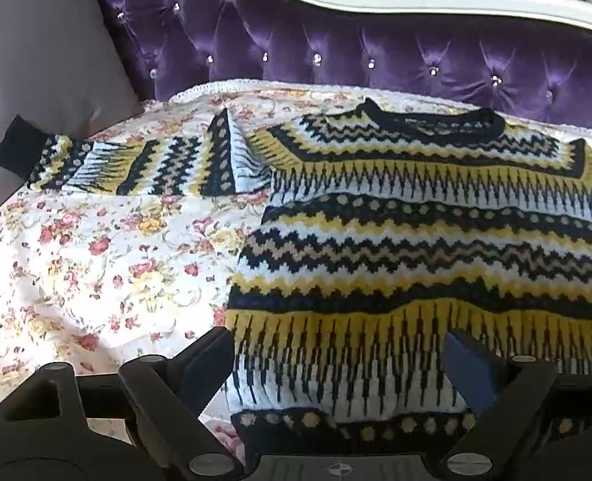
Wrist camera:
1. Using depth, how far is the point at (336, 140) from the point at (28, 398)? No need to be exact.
Approx. 47 centimetres
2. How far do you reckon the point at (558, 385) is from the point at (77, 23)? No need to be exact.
Approx. 67 centimetres
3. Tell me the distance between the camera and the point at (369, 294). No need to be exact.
Approx. 33 centimetres
